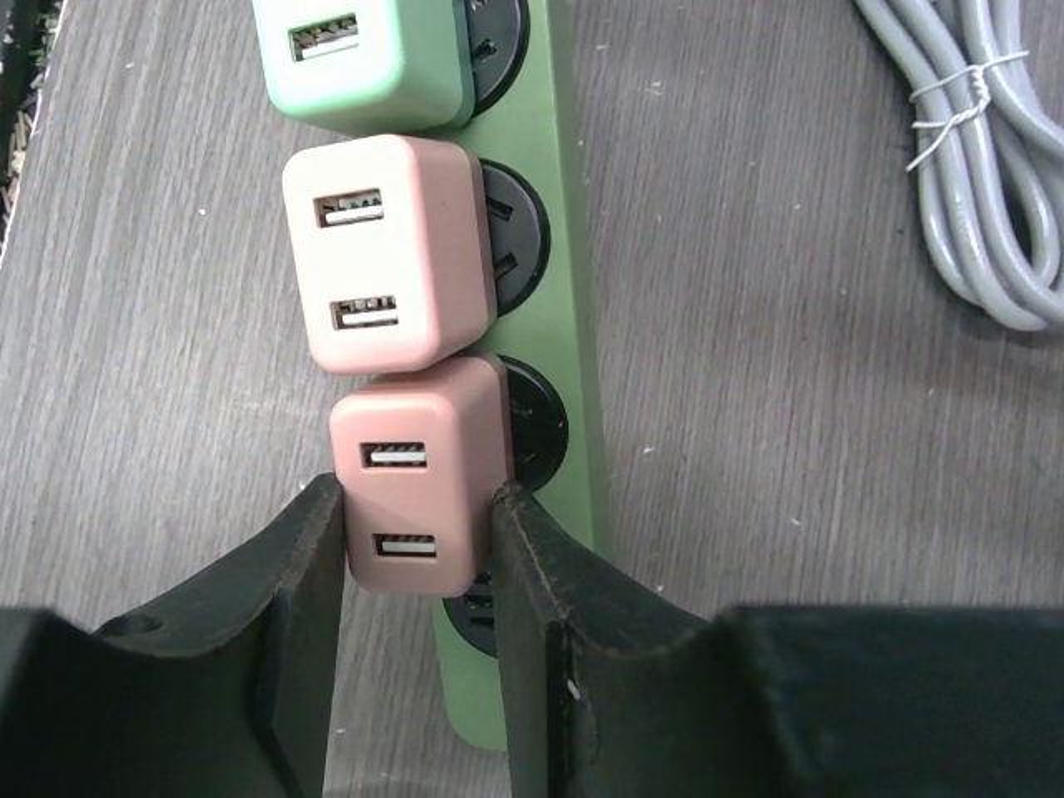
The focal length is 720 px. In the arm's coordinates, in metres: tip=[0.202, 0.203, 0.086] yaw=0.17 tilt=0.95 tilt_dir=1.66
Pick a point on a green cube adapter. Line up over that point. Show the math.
Green cube adapter: at (368, 62)
Spot straight below the gripper: (415, 494)
Offset right in the picture ≈ -0.012 m
Offset up in the picture ≈ 0.074 m
Picture right, in the arm's axes = (cos(yaw), sin(yaw)) = (cos(0.17), sin(0.17)) = (0.986, 0.169)
Picture up, in the arm's axes = (-sin(yaw), cos(yaw)) = (-0.169, 0.986)
Move = offset right × picture right + offset up × picture up = -0.012 × (0.986, 0.169) + 0.074 × (-0.169, 0.986) = (-0.024, 0.071) m
Target = tip + move = (0.202, 0.203) + (-0.024, 0.071) = (0.178, 0.274) m
Length of the move = √((-0.024)² + 0.071²) = 0.075 m
Lined up to begin with (within 0.02 m)? 0.075 ≥ 0.02, so no
